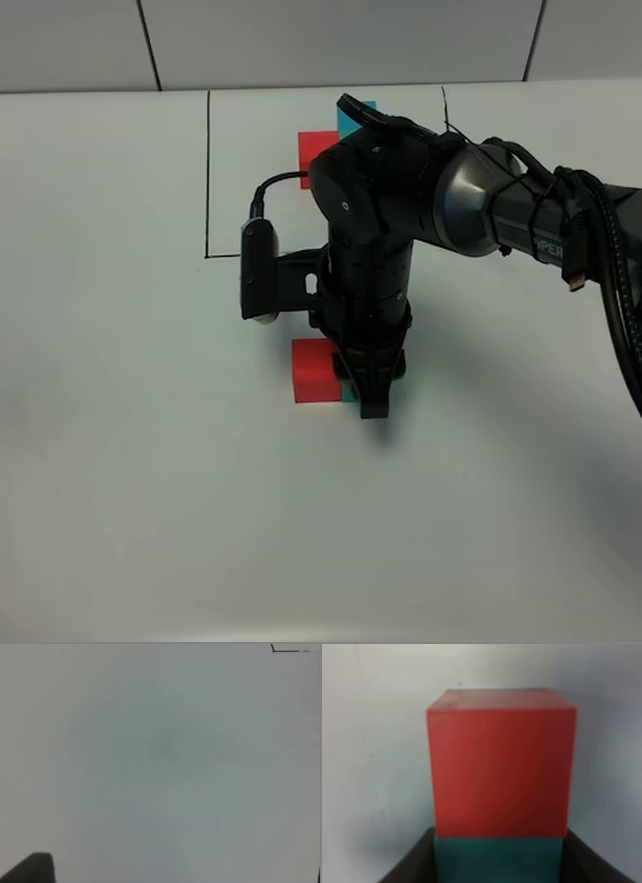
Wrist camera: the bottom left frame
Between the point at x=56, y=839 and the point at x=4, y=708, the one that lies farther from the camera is the point at x=4, y=708.
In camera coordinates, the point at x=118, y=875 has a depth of 350mm.
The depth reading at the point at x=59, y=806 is 386mm.
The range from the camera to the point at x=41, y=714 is 448mm.
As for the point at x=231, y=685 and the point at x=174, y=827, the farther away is the point at x=231, y=685.
